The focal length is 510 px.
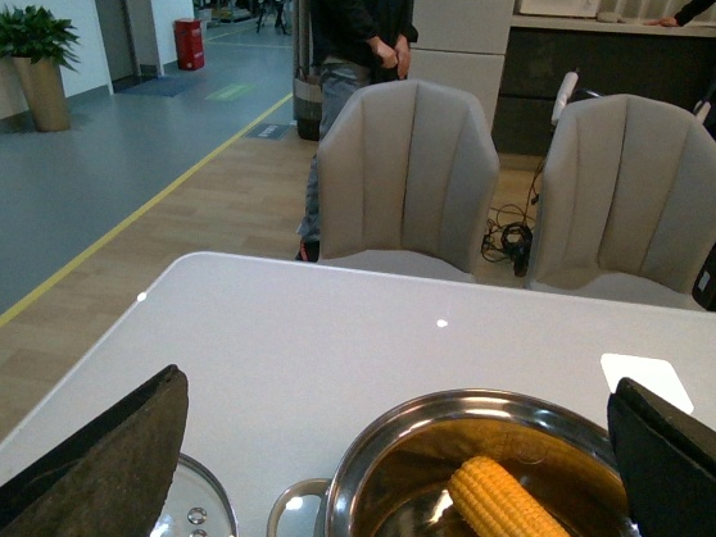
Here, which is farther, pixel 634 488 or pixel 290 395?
pixel 290 395

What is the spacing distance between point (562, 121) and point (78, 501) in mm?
1452

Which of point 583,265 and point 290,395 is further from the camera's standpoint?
point 583,265

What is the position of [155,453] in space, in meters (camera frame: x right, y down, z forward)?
(-0.034, 0.031, 0.084)

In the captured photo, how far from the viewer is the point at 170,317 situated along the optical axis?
70.8 centimetres

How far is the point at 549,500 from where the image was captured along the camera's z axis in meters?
0.396

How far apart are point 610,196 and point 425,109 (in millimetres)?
562

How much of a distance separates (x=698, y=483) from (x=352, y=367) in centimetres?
57.0

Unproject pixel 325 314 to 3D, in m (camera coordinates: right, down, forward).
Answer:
(-0.047, 0.066, 0.731)

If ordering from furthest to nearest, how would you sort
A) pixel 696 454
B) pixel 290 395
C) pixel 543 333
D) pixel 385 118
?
pixel 385 118
pixel 543 333
pixel 290 395
pixel 696 454

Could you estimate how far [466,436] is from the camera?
0.394 meters

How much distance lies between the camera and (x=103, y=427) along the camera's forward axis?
0.253 feet

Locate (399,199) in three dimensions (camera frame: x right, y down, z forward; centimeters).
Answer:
(11.8, -19.6, 146.3)

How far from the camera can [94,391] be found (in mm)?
576

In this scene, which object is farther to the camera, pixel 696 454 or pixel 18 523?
pixel 696 454

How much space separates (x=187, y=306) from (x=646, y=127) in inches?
48.60

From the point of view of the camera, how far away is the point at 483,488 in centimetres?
38.3

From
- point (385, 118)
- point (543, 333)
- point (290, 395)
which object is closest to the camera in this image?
point (290, 395)

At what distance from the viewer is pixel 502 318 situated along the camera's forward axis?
0.740 metres

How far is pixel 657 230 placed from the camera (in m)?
1.412

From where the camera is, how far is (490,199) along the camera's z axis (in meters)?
1.325

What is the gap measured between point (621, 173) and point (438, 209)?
49.4 centimetres

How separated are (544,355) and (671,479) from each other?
627 millimetres
